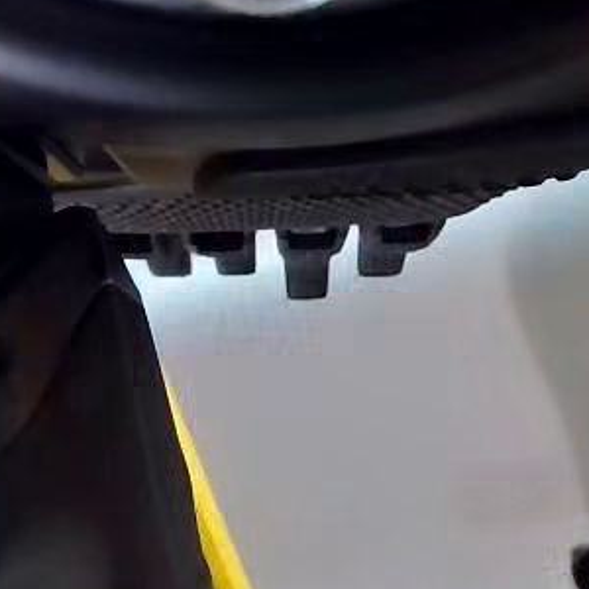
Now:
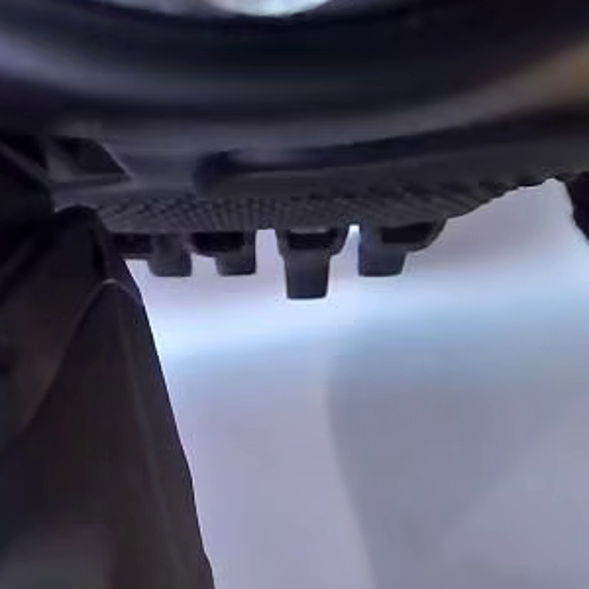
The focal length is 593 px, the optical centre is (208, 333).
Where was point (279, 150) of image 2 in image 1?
on the gripper
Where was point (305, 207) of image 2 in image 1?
on the gripper
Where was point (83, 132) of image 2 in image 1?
on the gripper
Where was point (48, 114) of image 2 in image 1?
on the gripper
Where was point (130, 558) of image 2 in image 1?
on the gripper
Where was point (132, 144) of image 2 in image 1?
on the gripper
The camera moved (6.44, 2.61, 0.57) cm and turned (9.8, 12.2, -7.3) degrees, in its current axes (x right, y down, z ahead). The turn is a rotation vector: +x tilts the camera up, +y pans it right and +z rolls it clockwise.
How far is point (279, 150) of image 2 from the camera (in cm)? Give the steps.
Same point in image 1: it moves with the camera, so can't triangulate
Depth by eye ≈ 6.2 cm
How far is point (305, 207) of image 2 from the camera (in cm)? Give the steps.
Same point in image 1: it moves with the camera, so can't triangulate
Depth by eye ≈ 7.8 cm
